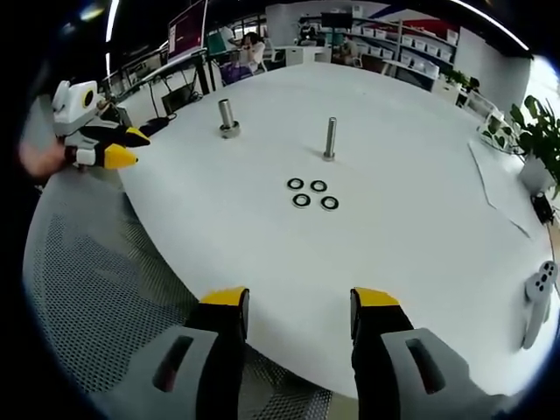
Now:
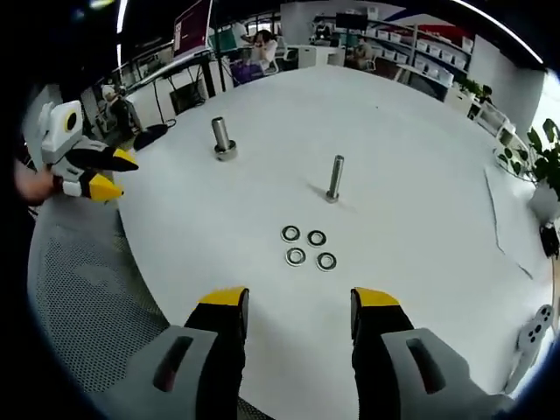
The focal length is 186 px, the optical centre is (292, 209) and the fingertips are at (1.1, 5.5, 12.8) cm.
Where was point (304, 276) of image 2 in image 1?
[309, 218]
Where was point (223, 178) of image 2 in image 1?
[229, 151]
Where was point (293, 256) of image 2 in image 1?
[299, 200]
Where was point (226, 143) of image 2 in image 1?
[230, 121]
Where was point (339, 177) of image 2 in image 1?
[333, 136]
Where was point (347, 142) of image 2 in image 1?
[339, 119]
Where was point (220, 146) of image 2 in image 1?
[225, 125]
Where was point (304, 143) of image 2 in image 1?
[300, 120]
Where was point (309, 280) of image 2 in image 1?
[313, 222]
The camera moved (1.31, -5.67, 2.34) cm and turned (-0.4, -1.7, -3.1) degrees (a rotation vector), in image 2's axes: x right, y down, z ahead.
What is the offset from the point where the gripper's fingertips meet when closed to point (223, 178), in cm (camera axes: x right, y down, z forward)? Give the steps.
Match in image 1: (229, 151)
Lens distortion: too large to triangulate
Depth ≈ 25.1 cm
Right of the camera ≈ -9.9 cm
Down from the camera ≈ -4.5 cm
From the fingertips = (right, down, depth) - fingertips = (-9.9, -4.5, 25.1) - (1.1, 5.5, 12.8) = (-11.0, -10.0, 12.3) cm
Would the fingertips close on that exact spot? no
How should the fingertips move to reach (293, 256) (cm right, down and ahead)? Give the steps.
Match in image 1: (299, 200)
Lens distortion: small
Corrected for the turn = (299, 200) rotated by (0.4, 1.7, 3.1) degrees = (305, 199)
Shift in y = 199 - 256 = -57 px
Pixels from centre = 199 - 209 = -10 px
Depth = (focal length · move down - pixels from centre · move ahead) / shift = (186 · (-5.67) - (-10) · 2.34) / (-57) = (-1054.62 - (-23.4)) / (-57) = -1031.22 / (-57) = 18.1 cm
Right of the camera = (x - centre x) · depth / focal length = (293 - 292) · 18.1 / 186 = 0.1 cm
Down from the camera = (y - centre y) · depth / focal length = (256 - 209) · 18.1 / 186 = 4.6 cm
From the fingertips = (right, down, depth) - fingertips = (0.1, 4.6, 18.1) - (1.1, 5.5, 12.8) = (-1.0, -0.9, 5.3) cm
Would the fingertips close on that exact spot? no
